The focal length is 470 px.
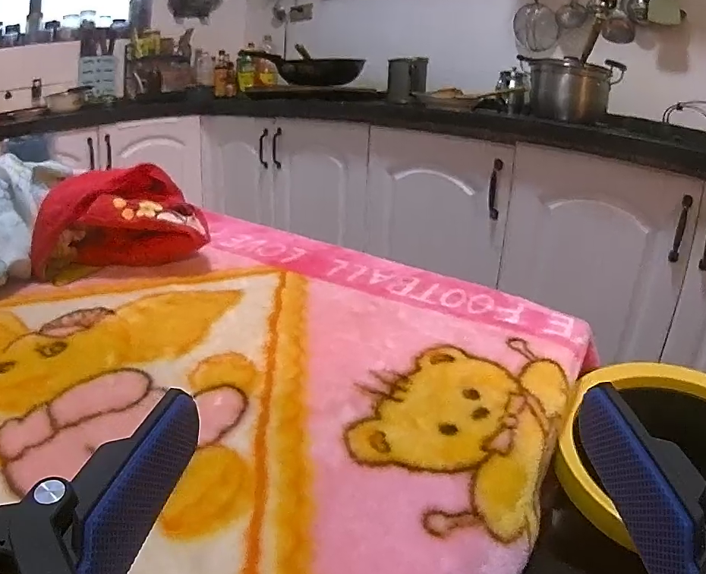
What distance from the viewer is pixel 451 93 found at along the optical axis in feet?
3.501

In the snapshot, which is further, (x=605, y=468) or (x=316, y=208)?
(x=316, y=208)

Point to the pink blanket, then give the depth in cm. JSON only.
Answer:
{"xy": [307, 392], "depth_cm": 33.0}

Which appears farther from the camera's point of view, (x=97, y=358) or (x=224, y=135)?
(x=224, y=135)

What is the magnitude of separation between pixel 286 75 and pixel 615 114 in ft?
3.503

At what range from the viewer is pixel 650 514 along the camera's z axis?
69mm

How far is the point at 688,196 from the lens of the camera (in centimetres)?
66.1

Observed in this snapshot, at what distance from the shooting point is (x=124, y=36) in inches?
68.84

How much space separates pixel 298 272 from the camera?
541 millimetres

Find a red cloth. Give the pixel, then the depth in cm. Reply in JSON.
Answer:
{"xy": [118, 225], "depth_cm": 47.7}

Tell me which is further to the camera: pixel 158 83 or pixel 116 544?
pixel 158 83

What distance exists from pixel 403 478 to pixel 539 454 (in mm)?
95

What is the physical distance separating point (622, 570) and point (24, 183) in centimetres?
72.6

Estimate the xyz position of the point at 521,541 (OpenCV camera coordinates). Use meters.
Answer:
(0.093, 0.146, 0.225)

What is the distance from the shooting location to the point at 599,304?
0.844 meters

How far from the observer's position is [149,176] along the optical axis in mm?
545

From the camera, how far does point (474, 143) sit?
938 millimetres

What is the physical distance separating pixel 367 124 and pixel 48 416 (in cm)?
101.4

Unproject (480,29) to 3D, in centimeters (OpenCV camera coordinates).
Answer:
(41.8, -86.3, 136.1)
